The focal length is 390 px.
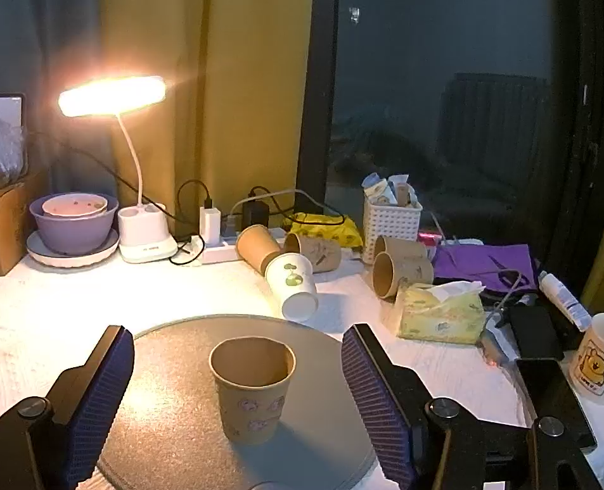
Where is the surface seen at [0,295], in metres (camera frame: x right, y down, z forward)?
(-0.448, 0.084, 0.457)

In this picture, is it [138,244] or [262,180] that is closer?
[138,244]

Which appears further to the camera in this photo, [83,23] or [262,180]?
[262,180]

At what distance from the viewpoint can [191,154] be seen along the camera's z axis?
2.261 feet

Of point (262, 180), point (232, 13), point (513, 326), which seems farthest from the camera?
point (262, 180)

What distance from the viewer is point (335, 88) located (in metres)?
0.756

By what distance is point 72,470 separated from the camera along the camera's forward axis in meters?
0.060

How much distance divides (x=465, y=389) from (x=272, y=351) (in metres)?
0.248

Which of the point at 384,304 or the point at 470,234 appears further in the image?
the point at 470,234

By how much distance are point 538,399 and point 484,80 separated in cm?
79.7

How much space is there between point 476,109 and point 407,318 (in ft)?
2.197

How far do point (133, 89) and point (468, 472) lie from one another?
1.828ft

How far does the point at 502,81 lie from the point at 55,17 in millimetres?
1067

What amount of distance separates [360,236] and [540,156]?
0.738 metres

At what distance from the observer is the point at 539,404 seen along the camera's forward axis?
1.220ft

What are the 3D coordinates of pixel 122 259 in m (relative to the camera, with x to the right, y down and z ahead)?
(-0.319, 0.028, 0.645)

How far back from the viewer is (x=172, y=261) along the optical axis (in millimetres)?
659

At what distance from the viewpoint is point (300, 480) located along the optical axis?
292 mm

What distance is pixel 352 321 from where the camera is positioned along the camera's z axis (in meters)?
0.550

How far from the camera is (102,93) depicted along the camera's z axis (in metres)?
0.460

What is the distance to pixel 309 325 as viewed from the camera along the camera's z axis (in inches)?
20.96

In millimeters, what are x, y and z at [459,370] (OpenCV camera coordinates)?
(205, 158, 452)

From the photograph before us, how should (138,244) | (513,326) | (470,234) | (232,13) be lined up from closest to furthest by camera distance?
(513,326), (232,13), (138,244), (470,234)
